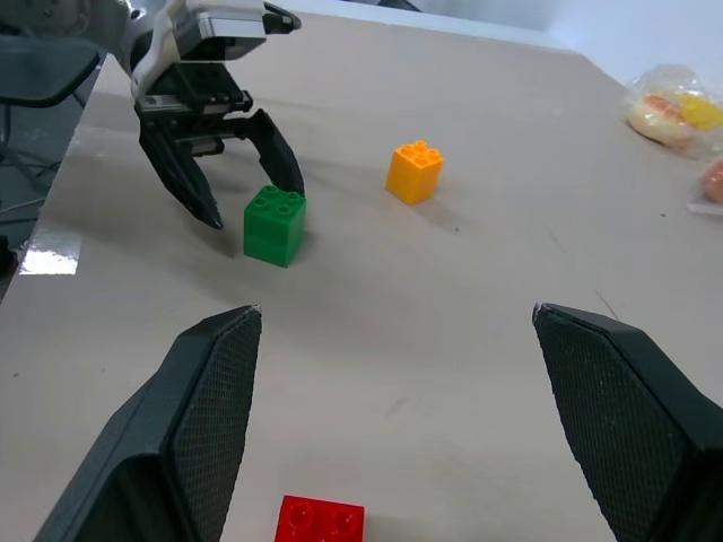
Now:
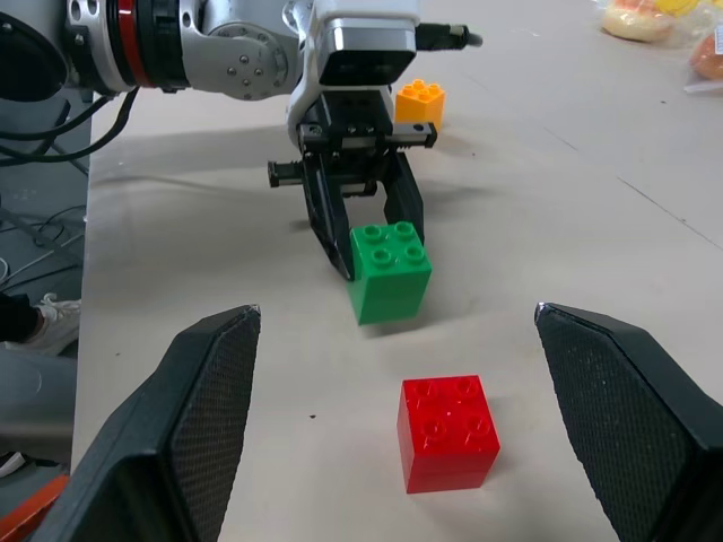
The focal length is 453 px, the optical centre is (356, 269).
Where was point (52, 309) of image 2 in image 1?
hidden
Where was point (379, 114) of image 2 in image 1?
moved
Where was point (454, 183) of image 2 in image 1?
[426, 259]
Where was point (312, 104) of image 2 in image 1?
moved
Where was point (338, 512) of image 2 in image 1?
out of view
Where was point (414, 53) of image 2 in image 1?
moved
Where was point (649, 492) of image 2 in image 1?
on the gripper
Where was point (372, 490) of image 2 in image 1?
out of view
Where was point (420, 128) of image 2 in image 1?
moved
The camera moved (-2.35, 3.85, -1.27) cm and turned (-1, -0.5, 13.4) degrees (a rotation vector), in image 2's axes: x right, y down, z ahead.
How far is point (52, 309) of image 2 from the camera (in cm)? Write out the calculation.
Same point in image 1: hidden, so can't triangulate
Depth by eye ≈ 116.7 cm
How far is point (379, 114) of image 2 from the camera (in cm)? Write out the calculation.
Same point in image 1: it moved, so can't triangulate
Depth by eye ≈ 24.0 cm
